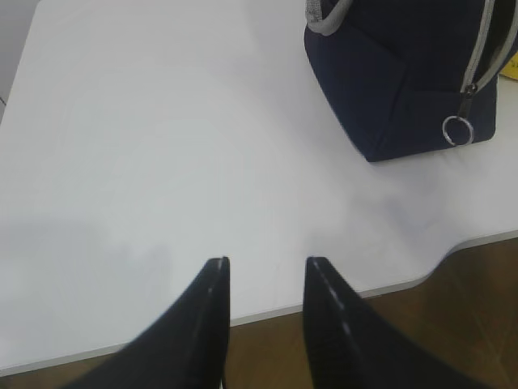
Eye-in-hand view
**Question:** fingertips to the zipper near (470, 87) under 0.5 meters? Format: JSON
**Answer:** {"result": true}

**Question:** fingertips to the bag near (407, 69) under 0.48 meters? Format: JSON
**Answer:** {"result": true}

